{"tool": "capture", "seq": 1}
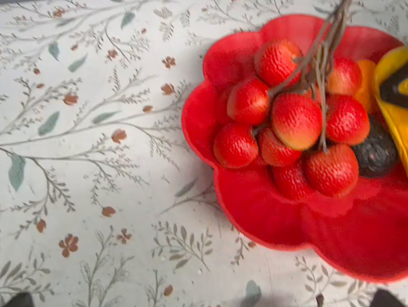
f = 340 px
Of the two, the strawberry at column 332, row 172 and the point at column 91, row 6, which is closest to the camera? the strawberry at column 332, row 172
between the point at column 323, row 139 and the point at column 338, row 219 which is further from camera the point at column 338, row 219
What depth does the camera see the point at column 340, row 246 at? roughly 27.3cm
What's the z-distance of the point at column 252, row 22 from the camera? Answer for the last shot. roughly 43.2cm
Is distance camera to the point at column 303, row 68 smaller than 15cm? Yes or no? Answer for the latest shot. no
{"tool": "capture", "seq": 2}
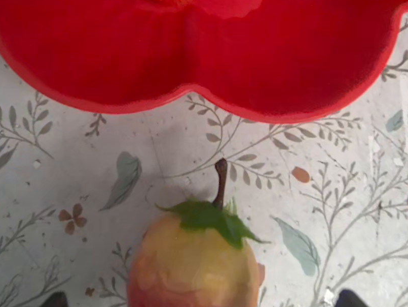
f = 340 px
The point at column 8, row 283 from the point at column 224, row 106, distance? roughly 12.6cm
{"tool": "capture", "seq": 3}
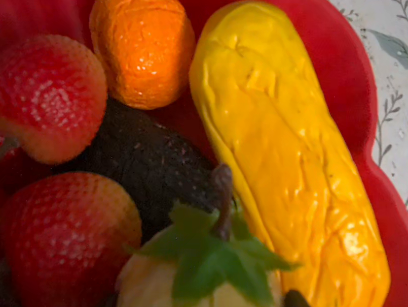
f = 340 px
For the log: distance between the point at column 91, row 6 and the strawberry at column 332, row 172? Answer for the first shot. roughly 37.1cm
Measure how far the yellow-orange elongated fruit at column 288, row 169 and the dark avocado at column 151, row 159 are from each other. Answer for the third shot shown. roughly 5.1cm
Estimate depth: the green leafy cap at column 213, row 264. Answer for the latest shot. roughly 8.2cm
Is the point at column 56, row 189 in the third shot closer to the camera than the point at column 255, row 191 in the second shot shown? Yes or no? yes
